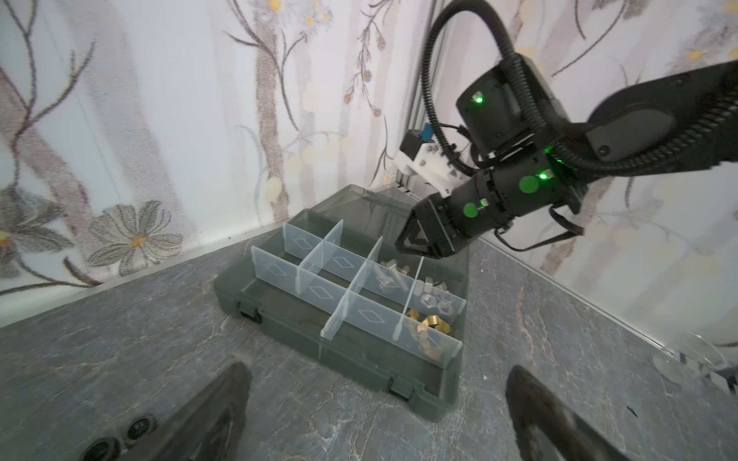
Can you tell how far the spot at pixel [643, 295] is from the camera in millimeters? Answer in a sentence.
The depth is 490 millimeters.
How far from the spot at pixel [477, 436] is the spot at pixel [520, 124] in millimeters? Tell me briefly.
295 millimeters
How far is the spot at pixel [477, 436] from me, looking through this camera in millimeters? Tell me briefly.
Roughly 273 millimeters.
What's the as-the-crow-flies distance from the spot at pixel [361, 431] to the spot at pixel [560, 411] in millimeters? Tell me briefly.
246 millimeters
